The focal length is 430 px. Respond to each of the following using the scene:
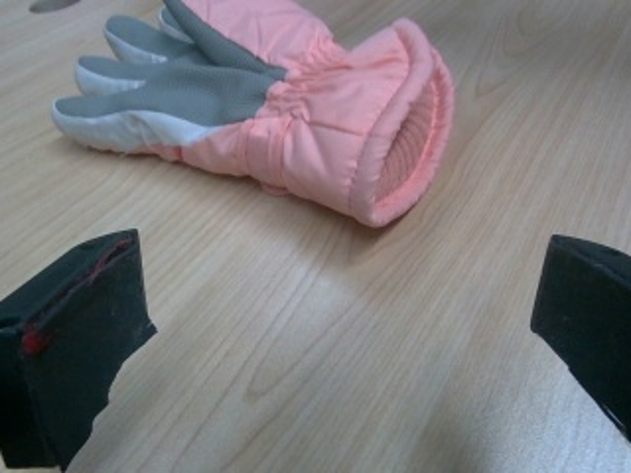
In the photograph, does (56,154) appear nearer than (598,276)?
No

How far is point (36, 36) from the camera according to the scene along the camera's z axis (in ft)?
1.103

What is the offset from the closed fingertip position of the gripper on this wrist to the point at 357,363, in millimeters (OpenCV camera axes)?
(8, 32, 20)

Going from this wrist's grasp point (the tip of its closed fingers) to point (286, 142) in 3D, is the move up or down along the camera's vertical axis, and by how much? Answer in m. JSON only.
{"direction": "up", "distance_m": 0.043}

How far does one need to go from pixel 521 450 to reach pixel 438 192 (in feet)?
0.329

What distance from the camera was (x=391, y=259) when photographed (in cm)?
16.0

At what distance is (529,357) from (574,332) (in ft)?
0.174

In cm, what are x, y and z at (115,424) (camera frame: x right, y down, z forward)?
(-6.0, 5.7, 12.6)

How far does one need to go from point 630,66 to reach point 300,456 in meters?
0.257

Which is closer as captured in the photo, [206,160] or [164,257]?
[164,257]

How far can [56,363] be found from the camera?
0.064m

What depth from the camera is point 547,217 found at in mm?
167

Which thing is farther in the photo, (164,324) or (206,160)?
(206,160)

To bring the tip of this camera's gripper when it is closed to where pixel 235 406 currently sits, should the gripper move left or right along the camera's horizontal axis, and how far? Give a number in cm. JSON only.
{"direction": "left", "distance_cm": 2.9}

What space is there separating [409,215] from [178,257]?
94mm

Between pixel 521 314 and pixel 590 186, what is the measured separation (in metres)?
0.073

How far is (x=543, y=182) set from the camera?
0.591 feet

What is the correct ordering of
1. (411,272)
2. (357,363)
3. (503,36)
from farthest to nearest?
1. (503,36)
2. (411,272)
3. (357,363)

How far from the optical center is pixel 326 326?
14.3 centimetres

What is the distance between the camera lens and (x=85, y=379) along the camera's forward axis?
7.2cm

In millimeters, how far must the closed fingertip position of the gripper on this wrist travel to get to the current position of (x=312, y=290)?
42

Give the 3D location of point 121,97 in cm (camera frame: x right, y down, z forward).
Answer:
(-9.4, -6.7, 20.3)

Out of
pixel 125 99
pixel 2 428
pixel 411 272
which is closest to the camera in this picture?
pixel 2 428

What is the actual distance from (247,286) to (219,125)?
0.072 metres

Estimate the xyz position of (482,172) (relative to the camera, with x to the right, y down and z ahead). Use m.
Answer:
(0.072, -0.028, 0.187)

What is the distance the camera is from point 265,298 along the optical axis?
15.3 cm

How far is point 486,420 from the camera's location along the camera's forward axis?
0.120 metres
